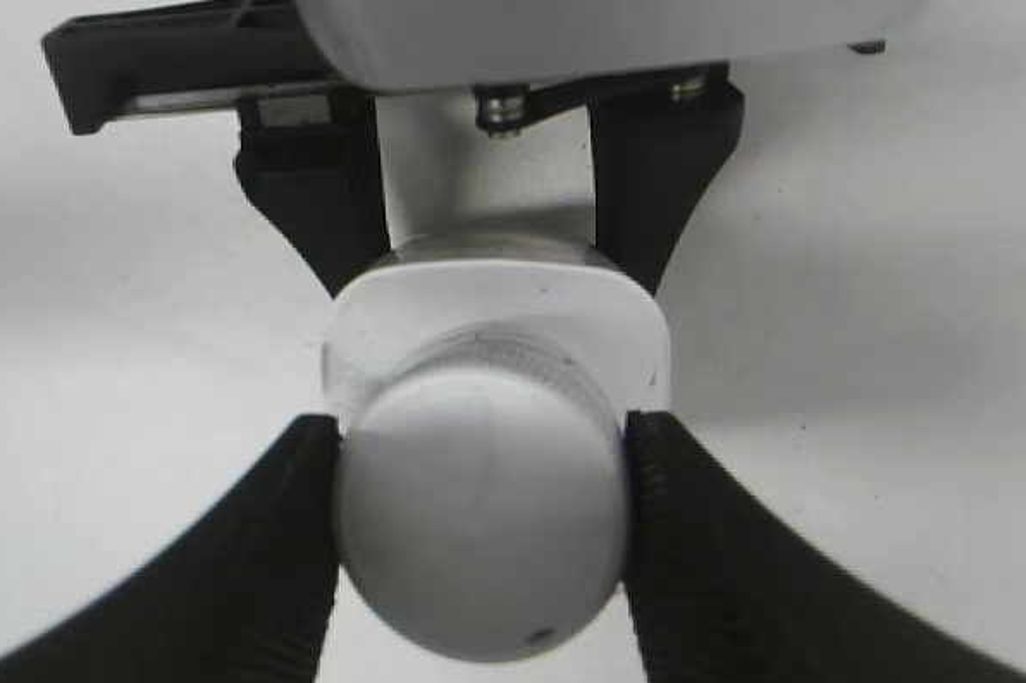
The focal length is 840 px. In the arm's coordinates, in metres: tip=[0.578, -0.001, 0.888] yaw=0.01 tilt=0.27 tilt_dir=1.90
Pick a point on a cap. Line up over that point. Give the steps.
Cap: at (481, 556)
Going straight down, the gripper lands at: (484, 476)
Error right in the picture ≈ 0.001 m
Error up in the picture ≈ 0.000 m
Picture right, in the arm's axes = (cos(yaw), sin(yaw)) = (cos(0.01), sin(0.01)) = (1.000, 0.010)
Picture up, in the arm's axes = (-sin(yaw), cos(yaw)) = (-0.010, 1.000)
Move = error right × picture right + error up × picture up = 0.001 × (1.000, 0.010) + 0.000 × (-0.010, 1.000) = (0.001, 0.000) m
Target = tip + move = (0.578, -0.001) + (0.001, 0.000) = (0.579, -0.001) m
Distance to move = √(0.001² + 0.000²) = 0.001 m
Lined up before the move (within 0.02 m)? 0.001 < 0.02, so yes
